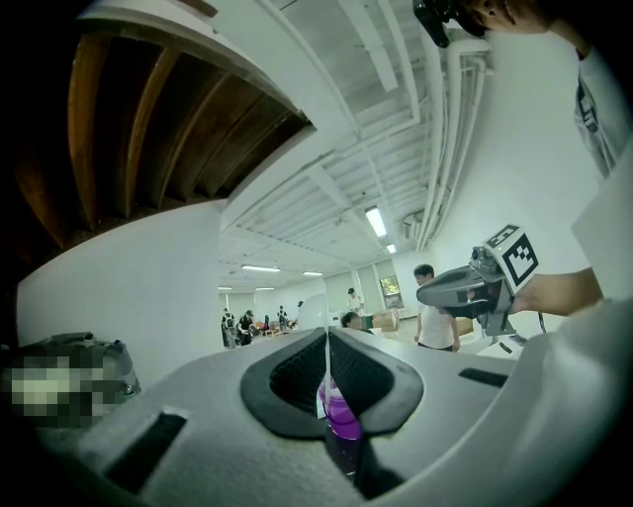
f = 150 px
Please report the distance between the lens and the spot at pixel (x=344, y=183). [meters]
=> 1.887
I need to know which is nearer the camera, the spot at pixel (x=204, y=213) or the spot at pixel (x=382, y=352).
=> spot at pixel (x=382, y=352)
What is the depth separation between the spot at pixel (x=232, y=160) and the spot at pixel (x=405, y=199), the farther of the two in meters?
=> 1.413
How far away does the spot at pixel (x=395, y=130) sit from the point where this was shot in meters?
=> 0.890
